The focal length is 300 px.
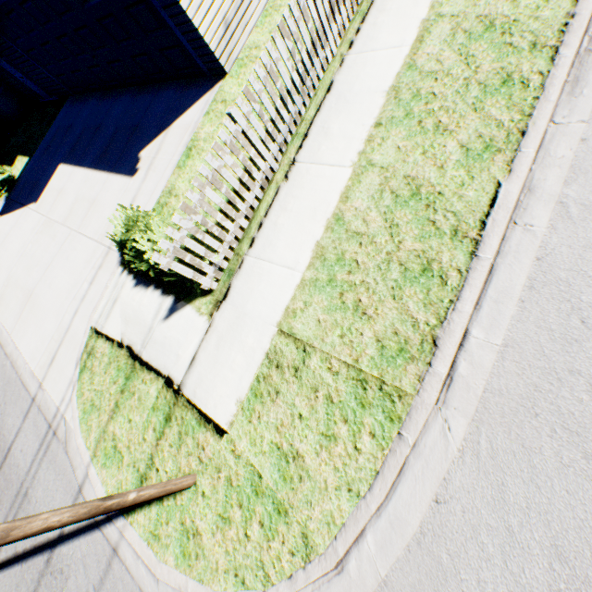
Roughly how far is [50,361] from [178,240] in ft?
16.6

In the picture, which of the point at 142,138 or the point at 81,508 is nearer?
the point at 81,508

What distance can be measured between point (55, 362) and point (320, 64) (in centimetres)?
807

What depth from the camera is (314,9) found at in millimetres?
4781

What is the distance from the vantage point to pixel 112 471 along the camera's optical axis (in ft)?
15.3

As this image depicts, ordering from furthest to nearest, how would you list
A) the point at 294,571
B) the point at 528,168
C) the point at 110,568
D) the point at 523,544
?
the point at 110,568
the point at 528,168
the point at 294,571
the point at 523,544

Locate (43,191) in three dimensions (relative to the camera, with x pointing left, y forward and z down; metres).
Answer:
(8.78, 10.30, -3.65)

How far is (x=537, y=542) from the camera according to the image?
2.45m

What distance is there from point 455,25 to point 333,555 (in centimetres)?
704

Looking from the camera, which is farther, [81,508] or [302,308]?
[302,308]

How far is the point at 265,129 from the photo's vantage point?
5812 mm

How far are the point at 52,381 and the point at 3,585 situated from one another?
11.1 feet

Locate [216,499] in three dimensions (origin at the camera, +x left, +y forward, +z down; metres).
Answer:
(1.00, 3.73, 2.56)

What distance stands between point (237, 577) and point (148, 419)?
8.08 feet

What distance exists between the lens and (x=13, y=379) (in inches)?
280

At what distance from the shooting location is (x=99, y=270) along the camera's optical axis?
691 cm

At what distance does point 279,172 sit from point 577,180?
3.90 m

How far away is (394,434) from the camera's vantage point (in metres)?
3.07

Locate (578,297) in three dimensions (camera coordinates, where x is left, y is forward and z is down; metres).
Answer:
(-2.71, 2.83, 0.01)

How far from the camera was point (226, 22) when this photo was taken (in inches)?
262

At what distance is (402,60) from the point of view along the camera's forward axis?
4629 millimetres

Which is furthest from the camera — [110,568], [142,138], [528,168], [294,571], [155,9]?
[142,138]

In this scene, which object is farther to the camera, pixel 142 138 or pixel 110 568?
pixel 142 138
